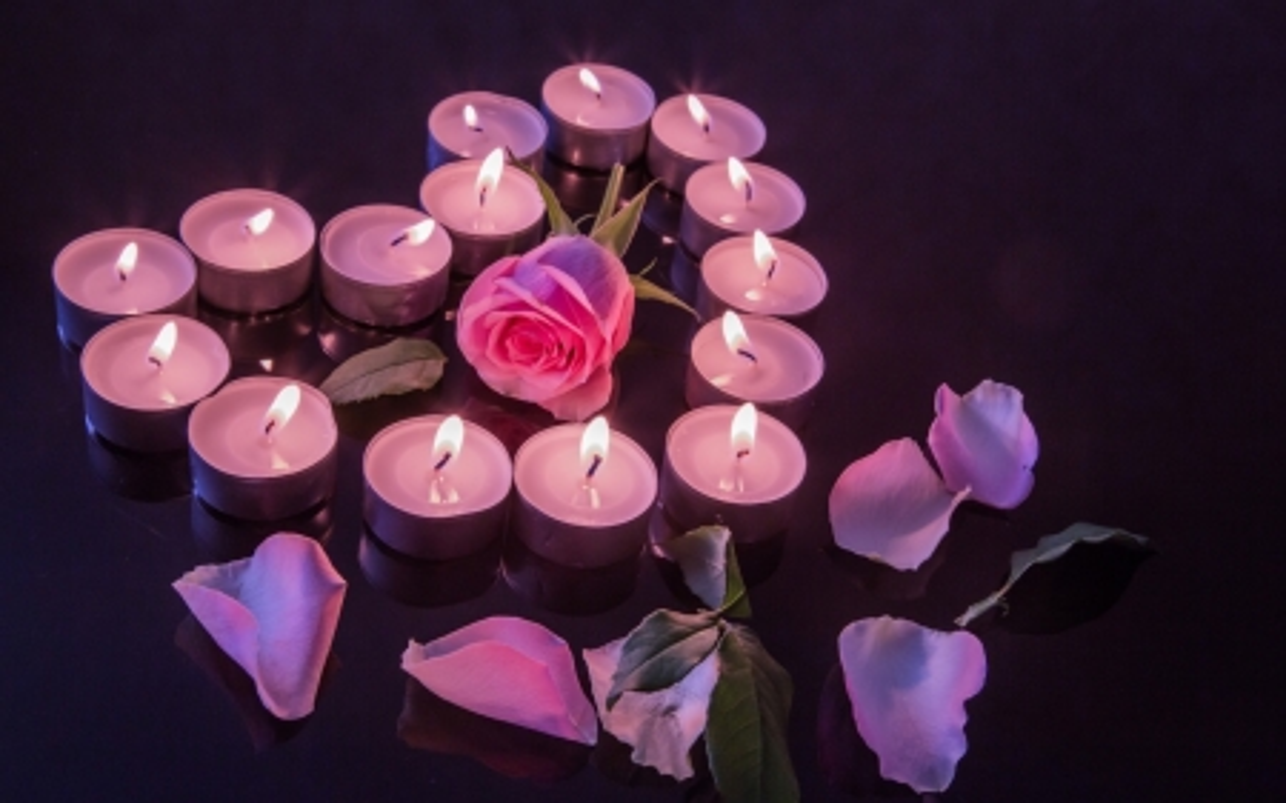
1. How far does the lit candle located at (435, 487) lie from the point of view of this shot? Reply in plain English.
Close to 60.9cm.
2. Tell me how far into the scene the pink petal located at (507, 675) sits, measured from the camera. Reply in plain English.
Somewhere near 56.1cm.
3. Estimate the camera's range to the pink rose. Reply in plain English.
Maybe 61.9cm.
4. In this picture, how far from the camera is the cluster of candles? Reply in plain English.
Somewhere near 67.0cm.
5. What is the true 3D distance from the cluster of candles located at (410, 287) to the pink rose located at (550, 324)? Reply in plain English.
It comes to 6.7cm.
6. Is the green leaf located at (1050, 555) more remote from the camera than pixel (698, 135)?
No
